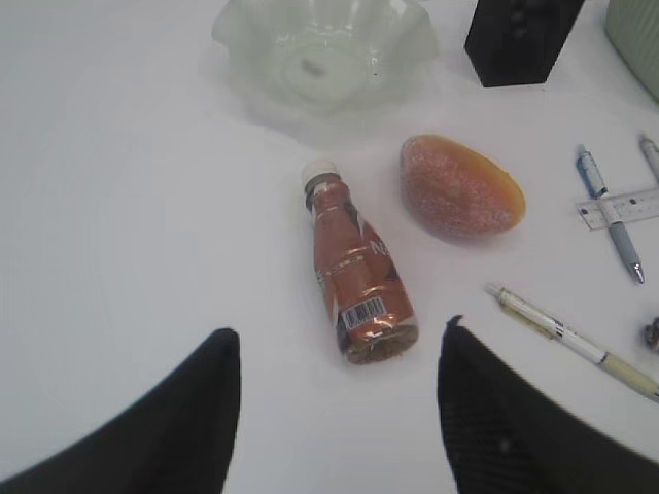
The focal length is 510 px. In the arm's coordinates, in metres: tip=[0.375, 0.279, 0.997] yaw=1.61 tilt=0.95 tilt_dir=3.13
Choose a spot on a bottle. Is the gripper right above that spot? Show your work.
Bottle: at (369, 308)
Where the gripper would land: (300, 489)
Error right in the image ≈ 0.037 m
Error up in the image ≈ 0.099 m
Image right, in the arm's axes = (cos(yaw), sin(yaw)) = (cos(1.61), sin(1.61)) = (-0.039, 0.999)
Image up, in the arm's axes = (-sin(yaw), cos(yaw)) = (-0.999, -0.039)
Move = error right × image right + error up × image up = 0.037 × (-0.039, 0.999) + 0.099 × (-0.999, -0.039) = (-0.100, 0.033) m
Goal = tip + move = (0.375, 0.279) + (-0.100, 0.033) = (0.275, 0.312) m
Length of the move = √((-0.100)² + 0.033²) = 0.105 m
Lined up (within 0.02 m)? 0.105 ≥ 0.02, so no
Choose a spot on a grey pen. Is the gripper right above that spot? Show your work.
Grey pen: at (587, 165)
Where the gripper would land: (300, 489)
Error right in the image ≈ 0.253 m
Error up in the image ≈ 0.274 m
Image right, in the arm's axes = (cos(yaw), sin(yaw)) = (cos(1.61), sin(1.61)) = (-0.039, 0.999)
Image up, in the arm's axes = (-sin(yaw), cos(yaw)) = (-0.999, -0.039)
Move = error right × image right + error up × image up = 0.253 × (-0.039, 0.999) + 0.274 × (-0.999, -0.039) = (-0.284, 0.242) m
Goal = tip + move = (0.375, 0.279) + (-0.284, 0.242) = (0.091, 0.521) m
Length of the move = √((-0.284)² + 0.242²) = 0.373 m
Lined up (within 0.02 m)? 0.373 ≥ 0.02, so no
